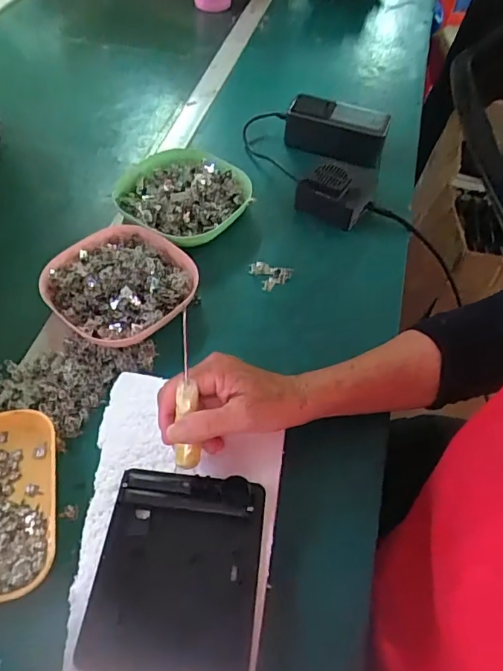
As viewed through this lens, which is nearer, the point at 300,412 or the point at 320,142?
the point at 300,412

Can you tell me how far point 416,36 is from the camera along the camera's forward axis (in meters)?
0.912

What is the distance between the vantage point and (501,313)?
0.426m

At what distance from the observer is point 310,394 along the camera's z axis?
0.403 metres

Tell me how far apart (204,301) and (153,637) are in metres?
0.298

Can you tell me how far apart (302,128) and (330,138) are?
0.038 metres

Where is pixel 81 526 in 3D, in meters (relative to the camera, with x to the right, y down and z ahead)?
(-0.128, 0.144, 0.389)

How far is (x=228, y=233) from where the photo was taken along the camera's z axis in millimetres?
576

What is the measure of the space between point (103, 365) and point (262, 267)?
0.200 m

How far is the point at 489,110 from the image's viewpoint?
1.053 metres

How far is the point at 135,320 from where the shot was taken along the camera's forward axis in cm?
48.3

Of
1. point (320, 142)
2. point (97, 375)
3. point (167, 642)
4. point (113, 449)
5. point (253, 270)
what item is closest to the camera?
point (167, 642)

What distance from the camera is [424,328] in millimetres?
443

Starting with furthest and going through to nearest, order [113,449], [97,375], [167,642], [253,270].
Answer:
1. [253,270]
2. [97,375]
3. [113,449]
4. [167,642]

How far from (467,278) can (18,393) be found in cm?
63.0

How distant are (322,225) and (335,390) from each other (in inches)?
10.23

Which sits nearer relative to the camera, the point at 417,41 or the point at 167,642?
the point at 167,642

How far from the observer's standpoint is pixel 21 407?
443 mm

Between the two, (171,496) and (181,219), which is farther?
(181,219)

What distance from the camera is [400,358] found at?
0.427 meters

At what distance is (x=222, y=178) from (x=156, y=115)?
0.213m

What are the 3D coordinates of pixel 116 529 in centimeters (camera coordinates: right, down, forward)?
(-9.8, 14.1, 37.4)

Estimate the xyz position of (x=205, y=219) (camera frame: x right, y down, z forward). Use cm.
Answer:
(-5.1, -13.0, 58.0)
